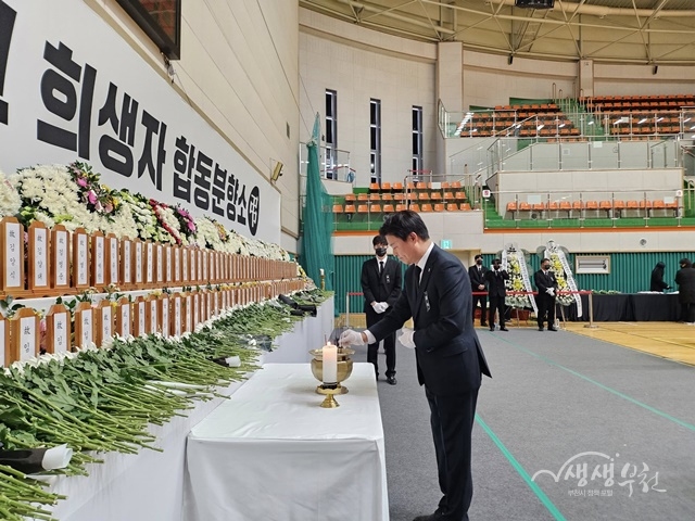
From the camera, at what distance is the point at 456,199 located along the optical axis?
13422 millimetres

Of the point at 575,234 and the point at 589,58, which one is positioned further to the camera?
the point at 589,58

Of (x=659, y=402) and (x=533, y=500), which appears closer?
(x=533, y=500)

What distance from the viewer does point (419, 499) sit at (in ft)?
7.72

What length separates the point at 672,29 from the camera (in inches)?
744

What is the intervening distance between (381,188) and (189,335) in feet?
41.4

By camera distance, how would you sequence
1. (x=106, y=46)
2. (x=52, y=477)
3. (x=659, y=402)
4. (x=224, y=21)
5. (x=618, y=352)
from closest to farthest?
(x=52, y=477) < (x=106, y=46) < (x=659, y=402) < (x=224, y=21) < (x=618, y=352)

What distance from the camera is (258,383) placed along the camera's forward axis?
202 cm

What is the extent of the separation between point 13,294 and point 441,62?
58.1 ft

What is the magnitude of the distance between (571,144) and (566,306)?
5.18m

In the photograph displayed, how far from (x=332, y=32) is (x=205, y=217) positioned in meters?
13.1

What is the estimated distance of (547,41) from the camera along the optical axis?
62.3ft

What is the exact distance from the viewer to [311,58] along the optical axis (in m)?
15.1

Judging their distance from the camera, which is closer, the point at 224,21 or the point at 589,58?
the point at 224,21

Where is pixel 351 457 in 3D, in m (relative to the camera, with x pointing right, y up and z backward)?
(0.01, -0.53, -1.35)

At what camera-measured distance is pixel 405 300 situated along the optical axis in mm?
2326

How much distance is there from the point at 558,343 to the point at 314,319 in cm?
423

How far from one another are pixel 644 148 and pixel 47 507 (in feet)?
50.9

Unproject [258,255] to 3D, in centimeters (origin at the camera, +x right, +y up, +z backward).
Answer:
(-91, 5, -518)

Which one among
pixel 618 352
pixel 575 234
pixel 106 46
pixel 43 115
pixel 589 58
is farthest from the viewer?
pixel 589 58

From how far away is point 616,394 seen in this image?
4324mm

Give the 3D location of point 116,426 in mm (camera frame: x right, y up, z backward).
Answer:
(-494, -355, -1073)

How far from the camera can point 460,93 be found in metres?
17.0
